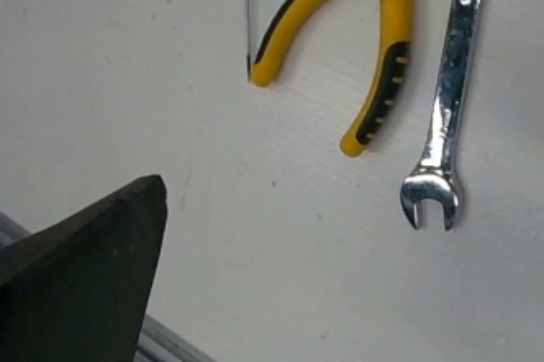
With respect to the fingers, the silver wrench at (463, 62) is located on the right.
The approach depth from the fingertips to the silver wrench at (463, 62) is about 11.3 cm.
